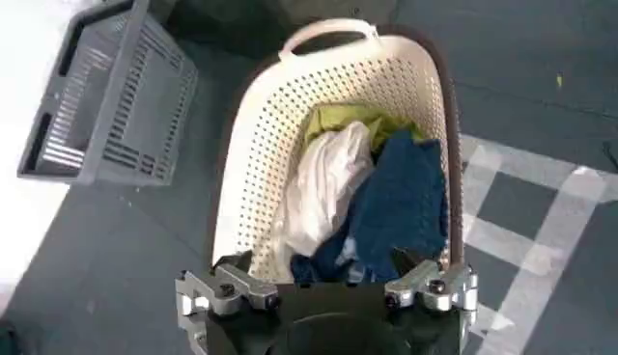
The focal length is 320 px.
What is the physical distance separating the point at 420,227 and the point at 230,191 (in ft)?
0.82

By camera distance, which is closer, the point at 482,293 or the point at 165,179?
the point at 482,293

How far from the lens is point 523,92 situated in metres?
0.45

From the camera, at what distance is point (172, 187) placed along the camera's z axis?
723 mm

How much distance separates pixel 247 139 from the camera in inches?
17.83

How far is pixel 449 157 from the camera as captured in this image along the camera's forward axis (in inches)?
11.14

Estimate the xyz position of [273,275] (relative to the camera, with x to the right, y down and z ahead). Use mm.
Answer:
(-53, 137, 465)

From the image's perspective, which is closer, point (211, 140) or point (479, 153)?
point (479, 153)

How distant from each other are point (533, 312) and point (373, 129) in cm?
30.5

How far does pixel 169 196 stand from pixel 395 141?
525 millimetres

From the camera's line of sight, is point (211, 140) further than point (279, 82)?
Yes

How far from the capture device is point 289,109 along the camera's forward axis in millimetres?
485

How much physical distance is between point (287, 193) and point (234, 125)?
0.405ft

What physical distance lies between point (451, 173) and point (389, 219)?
0.14 metres

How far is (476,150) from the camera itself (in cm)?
46.1

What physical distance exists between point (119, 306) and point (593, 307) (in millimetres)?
830

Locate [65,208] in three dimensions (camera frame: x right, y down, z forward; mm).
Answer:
(-687, 77, 887)

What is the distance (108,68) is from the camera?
736 millimetres

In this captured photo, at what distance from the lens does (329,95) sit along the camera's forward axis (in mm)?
468

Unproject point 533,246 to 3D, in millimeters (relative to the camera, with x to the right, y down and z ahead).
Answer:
(284, 83, 402)

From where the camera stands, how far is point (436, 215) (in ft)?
1.31
